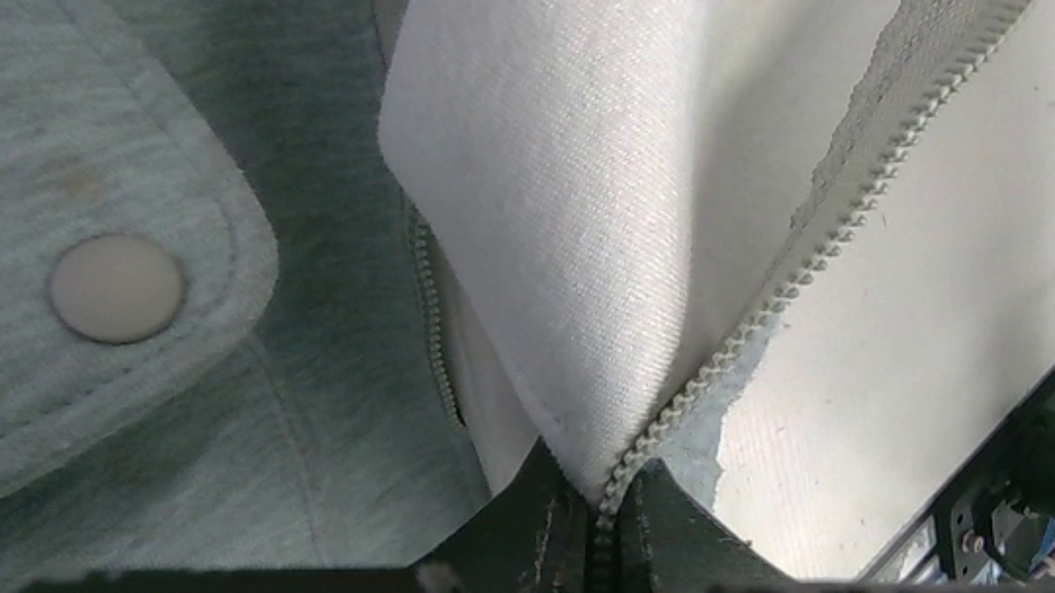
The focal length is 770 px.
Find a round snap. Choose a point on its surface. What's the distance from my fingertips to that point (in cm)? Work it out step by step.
Where the fingertips would meet: pixel (604, 437), depth ≈ 14.9 cm
Round snap: pixel (114, 288), depth ≈ 10.3 cm
Ahead = object depth − fingertip depth = 10.3 − 14.9 = -4.6 cm
Right of the fingertips ≈ -6.6 cm
Down from the fingertips ≈ -2.6 cm
Total distance = √(ahead² + right² + down²) = √((-4.6)² + (-6.6)² + (-2.6)²) = 8.5 cm
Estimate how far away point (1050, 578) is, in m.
0.543
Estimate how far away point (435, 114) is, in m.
0.108
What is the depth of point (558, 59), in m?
0.101
